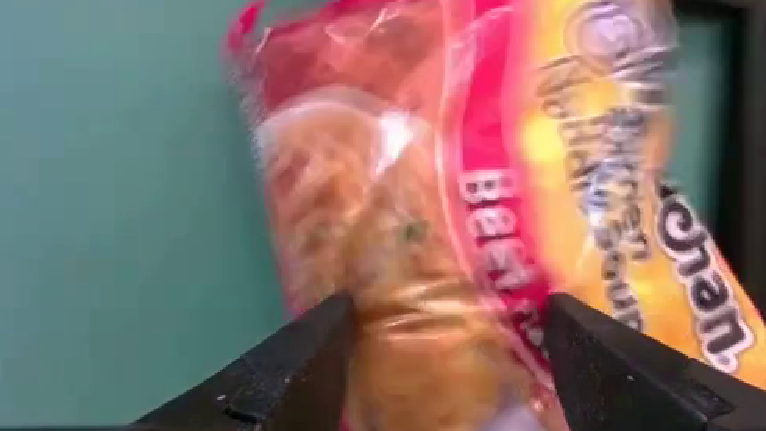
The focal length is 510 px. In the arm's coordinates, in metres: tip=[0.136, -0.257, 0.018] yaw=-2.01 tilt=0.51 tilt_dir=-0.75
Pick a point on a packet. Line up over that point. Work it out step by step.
Packet: at (445, 239)
Going straight down, the gripper lands at: (464, 328)
Error right in the image: about -0.006 m
Error up in the image: about 0.018 m
Image right, in the arm's axes = (cos(yaw), sin(yaw)) = (cos(-2.01), sin(-2.01)) = (-0.425, -0.905)
Image up, in the arm's axes = (-sin(yaw), cos(yaw)) = (0.905, -0.425)
Move = error right * image right + error up * image up = -0.006 * (-0.425, -0.905) + 0.018 * (0.905, -0.425) = (0.019, -0.002) m
Target = tip + move = (0.136, -0.257) + (0.019, -0.002) = (0.155, -0.259) m
Length of the move = sqrt(0.019^2 + (-0.002)^2) = 0.019 m
Lined up already (within 0.02 m)? 0.019 < 0.02, so yes
